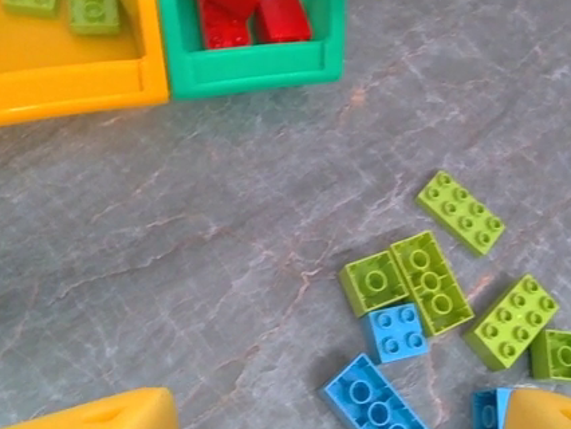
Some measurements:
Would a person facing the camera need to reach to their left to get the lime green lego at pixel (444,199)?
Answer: yes
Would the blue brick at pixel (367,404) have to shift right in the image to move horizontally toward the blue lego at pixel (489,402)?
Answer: yes
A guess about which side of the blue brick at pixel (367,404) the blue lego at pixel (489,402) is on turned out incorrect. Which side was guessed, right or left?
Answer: left
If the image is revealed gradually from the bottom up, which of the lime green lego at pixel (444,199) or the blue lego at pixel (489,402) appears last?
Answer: the lime green lego
